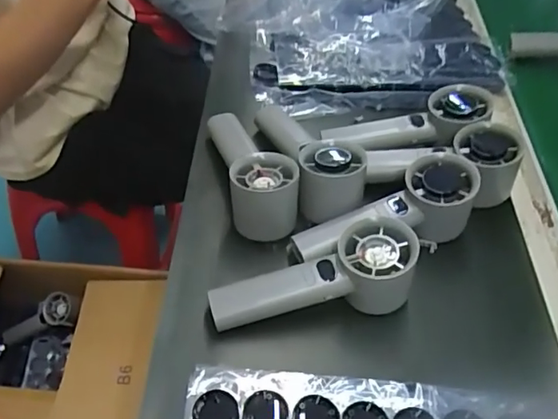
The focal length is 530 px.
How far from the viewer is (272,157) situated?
0.456 m

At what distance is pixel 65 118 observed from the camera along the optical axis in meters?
0.766

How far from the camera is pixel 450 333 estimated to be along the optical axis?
0.569 metres

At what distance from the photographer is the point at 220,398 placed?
1.125ft

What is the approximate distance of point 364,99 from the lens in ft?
1.928

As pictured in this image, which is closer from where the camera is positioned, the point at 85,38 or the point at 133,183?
the point at 85,38

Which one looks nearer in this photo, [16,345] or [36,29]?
[36,29]

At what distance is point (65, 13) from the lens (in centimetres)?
54.3

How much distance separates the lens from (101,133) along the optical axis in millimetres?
841

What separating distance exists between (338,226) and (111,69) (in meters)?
0.541

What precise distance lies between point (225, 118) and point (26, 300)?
2.120 ft

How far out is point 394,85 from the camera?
610 mm

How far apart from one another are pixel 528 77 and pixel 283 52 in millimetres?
325

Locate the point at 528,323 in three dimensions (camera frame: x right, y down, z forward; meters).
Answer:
(0.246, 0.115, 0.543)

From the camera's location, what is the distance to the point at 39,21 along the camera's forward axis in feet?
1.840

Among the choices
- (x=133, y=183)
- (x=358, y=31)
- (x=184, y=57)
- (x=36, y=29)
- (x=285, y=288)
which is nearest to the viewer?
(x=285, y=288)

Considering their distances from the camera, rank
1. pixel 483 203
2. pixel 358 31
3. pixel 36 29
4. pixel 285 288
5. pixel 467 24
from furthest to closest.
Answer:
pixel 467 24 > pixel 358 31 > pixel 36 29 > pixel 483 203 > pixel 285 288

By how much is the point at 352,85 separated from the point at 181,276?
1.020 ft

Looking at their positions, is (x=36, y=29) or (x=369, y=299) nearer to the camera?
(x=369, y=299)

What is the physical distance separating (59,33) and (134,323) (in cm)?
52.9

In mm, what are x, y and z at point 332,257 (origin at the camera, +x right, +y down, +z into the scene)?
(40, 38, 407)

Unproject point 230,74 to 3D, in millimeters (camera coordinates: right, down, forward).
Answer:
(-58, -154, 621)

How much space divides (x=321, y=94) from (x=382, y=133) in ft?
0.301
